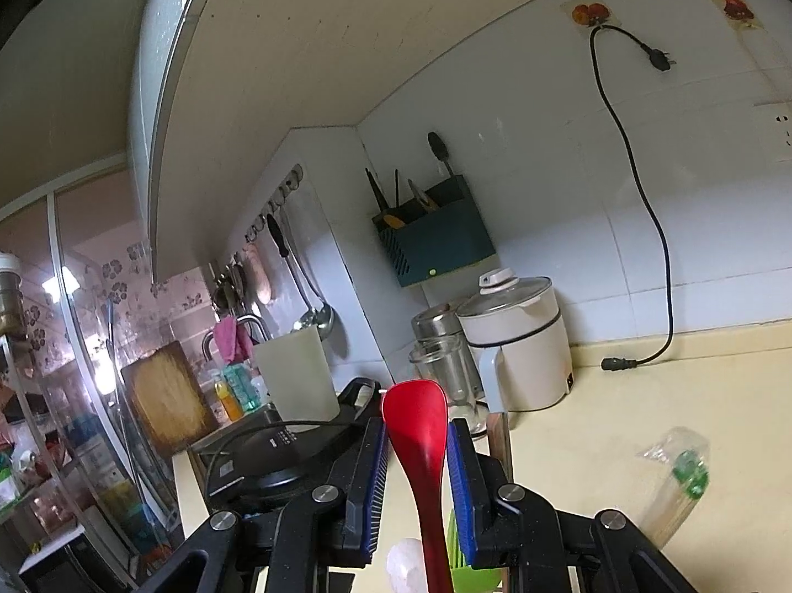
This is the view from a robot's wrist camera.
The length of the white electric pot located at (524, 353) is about twenty-three centimetres.
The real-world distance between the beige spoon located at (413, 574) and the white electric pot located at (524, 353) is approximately thirty-nine centimetres.
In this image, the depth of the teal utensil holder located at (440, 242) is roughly sixty-one centimetres.
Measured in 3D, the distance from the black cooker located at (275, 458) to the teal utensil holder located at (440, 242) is forty-seven centimetres.
